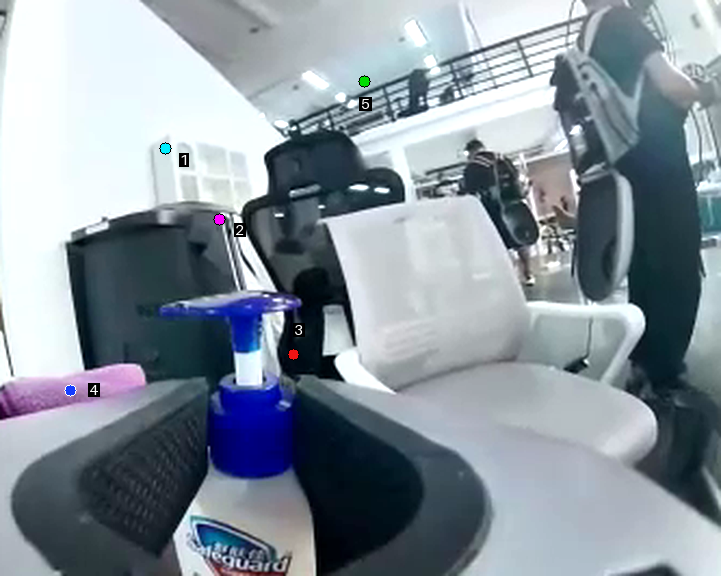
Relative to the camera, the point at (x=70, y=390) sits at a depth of 0.104 m.
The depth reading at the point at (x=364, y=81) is 6.204 m.
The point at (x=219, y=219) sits 1.122 m from the camera.
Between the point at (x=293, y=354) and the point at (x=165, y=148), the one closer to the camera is the point at (x=293, y=354).
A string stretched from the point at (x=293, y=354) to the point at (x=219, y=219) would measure 0.559 m.
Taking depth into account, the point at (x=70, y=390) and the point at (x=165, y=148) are 2.572 m apart.
